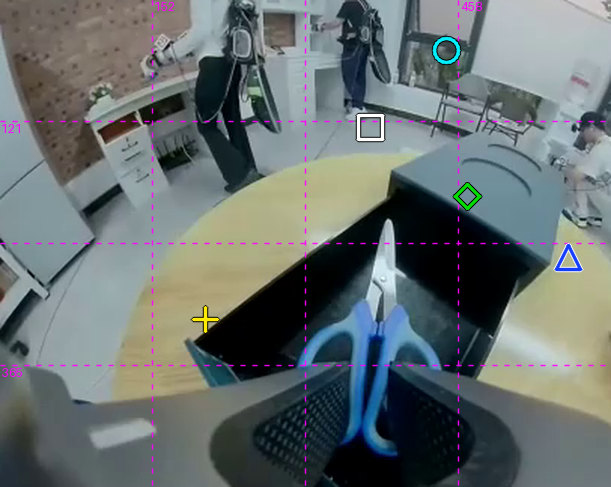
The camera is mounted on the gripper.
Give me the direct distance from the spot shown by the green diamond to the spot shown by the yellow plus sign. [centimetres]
24.3

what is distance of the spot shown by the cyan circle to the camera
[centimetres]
191.6

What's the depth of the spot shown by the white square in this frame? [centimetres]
233.1

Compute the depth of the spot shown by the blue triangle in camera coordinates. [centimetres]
15.6

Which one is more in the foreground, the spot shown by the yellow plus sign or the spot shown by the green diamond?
spot shown by the green diamond

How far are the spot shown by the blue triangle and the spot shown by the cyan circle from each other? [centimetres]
327.2

